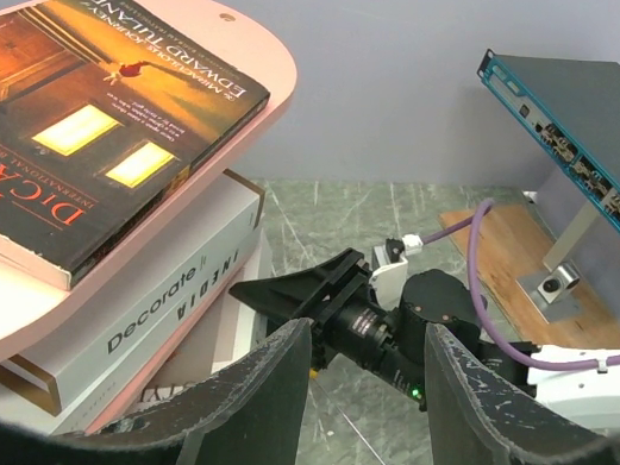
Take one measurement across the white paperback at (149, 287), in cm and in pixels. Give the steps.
True size ≈ 21.5 cm
Opposite edges: (20, 395), (260, 195)
Apparent size = √((260 - 20)² + (395 - 195)²) = 312 px
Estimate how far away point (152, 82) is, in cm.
30.5
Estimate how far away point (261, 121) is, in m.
0.350
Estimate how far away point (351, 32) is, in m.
0.712
